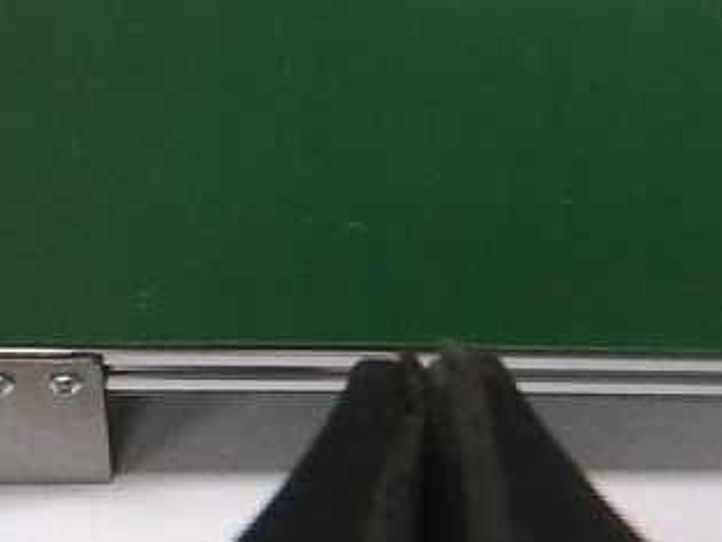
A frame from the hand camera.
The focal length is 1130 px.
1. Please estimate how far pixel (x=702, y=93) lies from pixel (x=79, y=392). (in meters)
0.210 meters
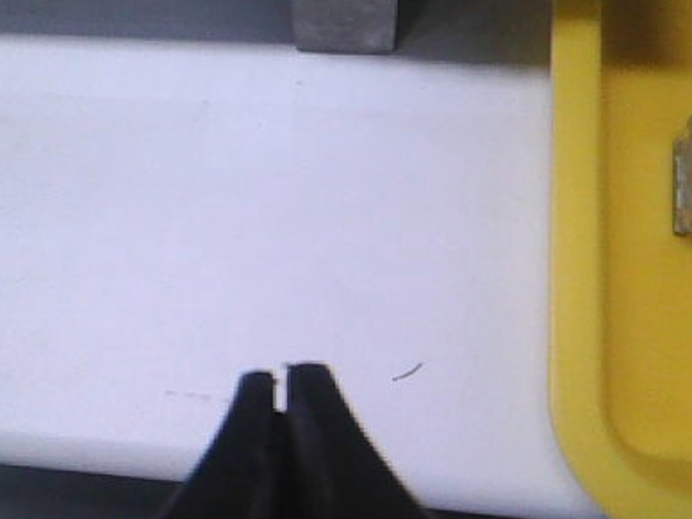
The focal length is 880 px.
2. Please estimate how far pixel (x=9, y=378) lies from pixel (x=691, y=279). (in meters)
0.214 meters
